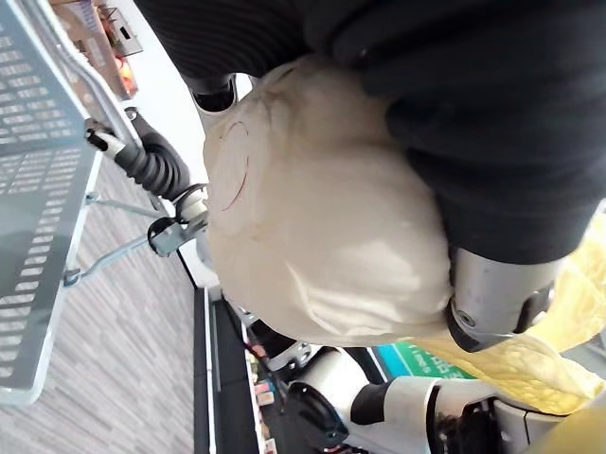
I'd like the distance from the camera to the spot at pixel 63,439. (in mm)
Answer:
1058
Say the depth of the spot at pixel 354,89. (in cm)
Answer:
7.7
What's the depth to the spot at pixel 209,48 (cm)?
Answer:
8.2
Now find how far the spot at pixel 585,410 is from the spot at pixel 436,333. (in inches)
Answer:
5.3
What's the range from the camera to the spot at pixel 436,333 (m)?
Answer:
0.099
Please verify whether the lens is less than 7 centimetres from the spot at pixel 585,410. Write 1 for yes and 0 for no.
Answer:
0
